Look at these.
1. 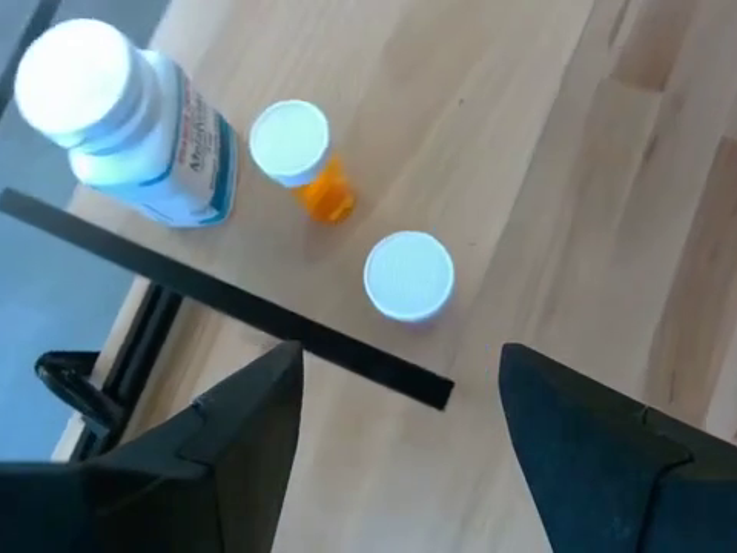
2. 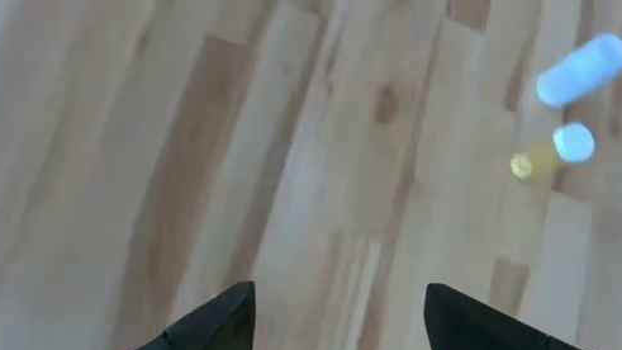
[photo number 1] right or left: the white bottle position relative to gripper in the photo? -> left
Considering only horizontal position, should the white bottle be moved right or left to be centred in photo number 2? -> left
